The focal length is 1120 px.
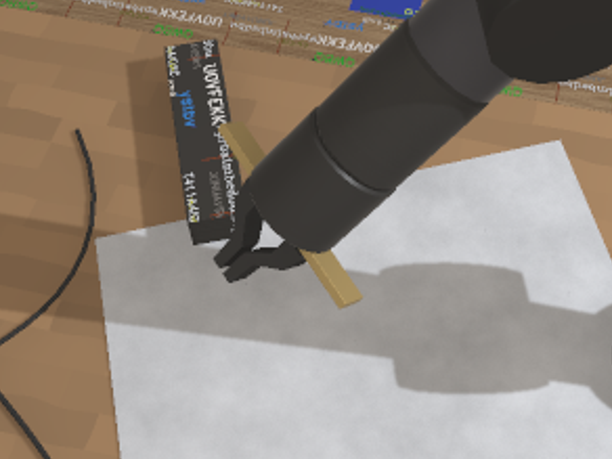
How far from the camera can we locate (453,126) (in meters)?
0.57

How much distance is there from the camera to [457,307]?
0.92 m

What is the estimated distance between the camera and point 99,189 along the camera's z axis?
39.51 inches

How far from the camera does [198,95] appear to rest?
1001mm

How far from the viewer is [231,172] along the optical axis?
3.135ft

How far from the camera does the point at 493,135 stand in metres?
1.01

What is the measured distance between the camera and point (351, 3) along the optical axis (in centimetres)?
198.3

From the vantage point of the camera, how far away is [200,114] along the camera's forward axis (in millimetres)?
990

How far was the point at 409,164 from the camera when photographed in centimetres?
58.8
